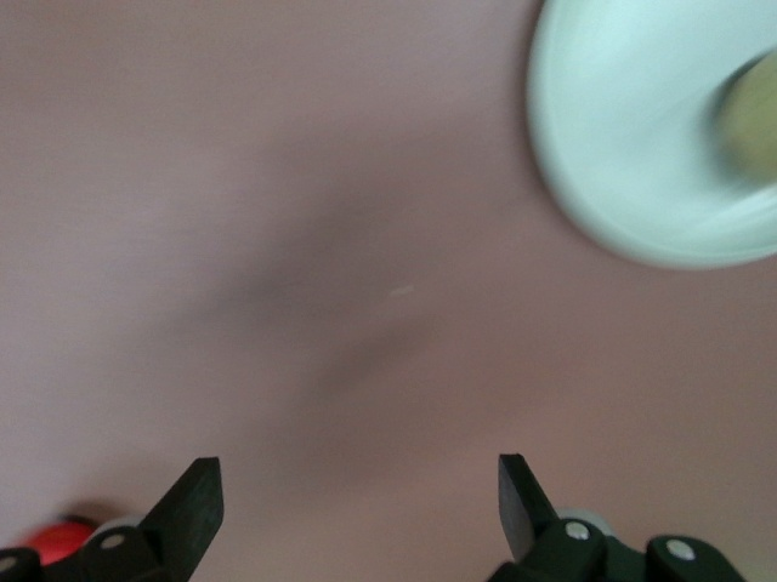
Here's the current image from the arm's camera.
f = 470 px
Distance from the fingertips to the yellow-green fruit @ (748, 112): 28.1cm.
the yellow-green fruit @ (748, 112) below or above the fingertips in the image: Above.
